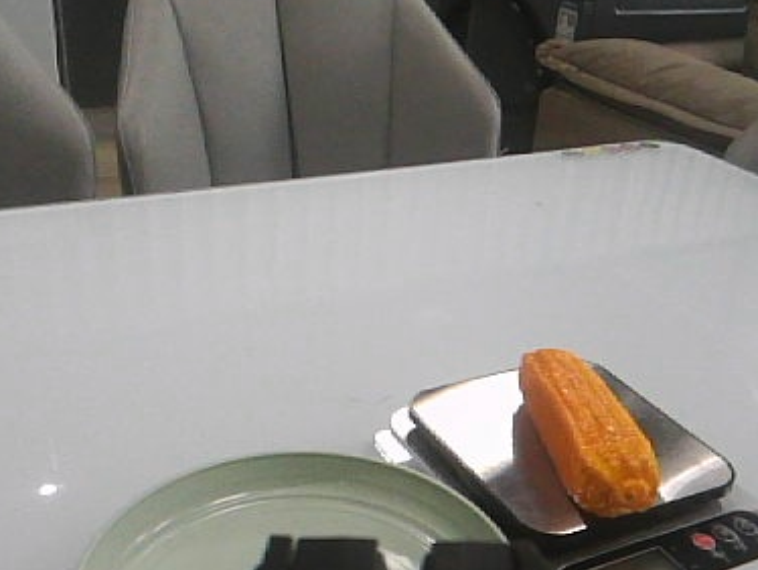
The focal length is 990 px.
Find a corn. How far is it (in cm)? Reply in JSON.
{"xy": [598, 447], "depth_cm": 47.0}
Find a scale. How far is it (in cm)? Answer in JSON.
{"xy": [679, 562], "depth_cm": 48.1}
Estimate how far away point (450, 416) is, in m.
0.550
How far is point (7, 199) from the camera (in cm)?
106.2
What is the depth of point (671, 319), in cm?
76.6
